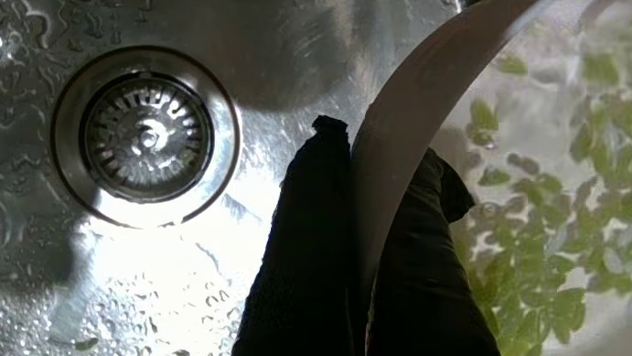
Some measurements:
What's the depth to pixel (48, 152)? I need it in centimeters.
Roughly 35.8 centimeters
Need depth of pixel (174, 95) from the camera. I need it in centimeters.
Roughly 37.6 centimeters
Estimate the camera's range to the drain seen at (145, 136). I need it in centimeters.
Roughly 37.5 centimeters
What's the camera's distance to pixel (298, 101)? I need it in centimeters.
Roughly 39.9 centimeters
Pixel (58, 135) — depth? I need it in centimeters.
Roughly 35.7 centimeters
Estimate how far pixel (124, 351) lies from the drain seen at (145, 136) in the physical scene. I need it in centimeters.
Roughly 14.7 centimeters
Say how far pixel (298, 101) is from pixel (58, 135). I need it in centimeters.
Roughly 15.3 centimeters
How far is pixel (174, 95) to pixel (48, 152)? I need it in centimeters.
Roughly 8.4 centimeters
